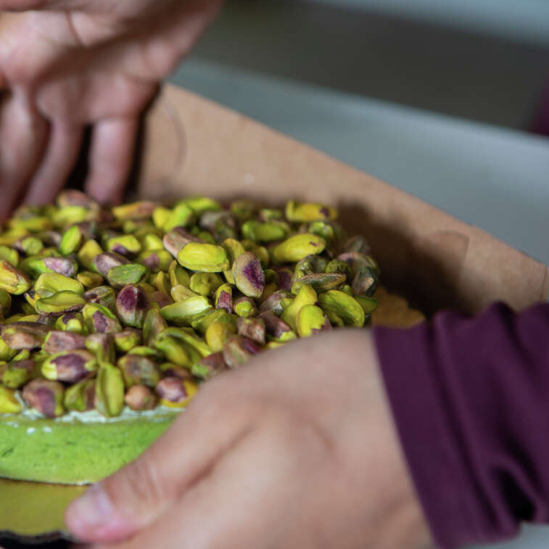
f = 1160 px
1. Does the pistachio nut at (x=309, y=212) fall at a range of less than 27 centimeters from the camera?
No.
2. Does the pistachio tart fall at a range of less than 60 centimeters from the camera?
Yes.
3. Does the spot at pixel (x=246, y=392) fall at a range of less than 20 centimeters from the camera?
No.
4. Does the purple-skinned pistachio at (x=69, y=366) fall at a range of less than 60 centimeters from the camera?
Yes.
